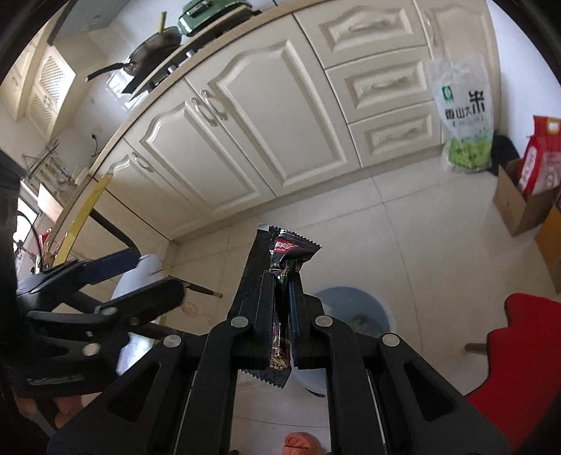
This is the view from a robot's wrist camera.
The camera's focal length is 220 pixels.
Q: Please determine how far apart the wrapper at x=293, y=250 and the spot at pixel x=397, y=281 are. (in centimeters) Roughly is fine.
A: 59 centimeters.
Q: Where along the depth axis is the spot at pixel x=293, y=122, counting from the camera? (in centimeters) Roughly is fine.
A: 66 centimeters.
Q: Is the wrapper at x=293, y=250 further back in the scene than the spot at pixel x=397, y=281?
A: Nope.
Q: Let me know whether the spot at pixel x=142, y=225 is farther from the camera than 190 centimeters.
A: Nope.
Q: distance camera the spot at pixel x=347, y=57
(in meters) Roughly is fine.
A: 0.46 meters.
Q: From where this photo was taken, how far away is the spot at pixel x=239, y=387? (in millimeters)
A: 596 millimeters.
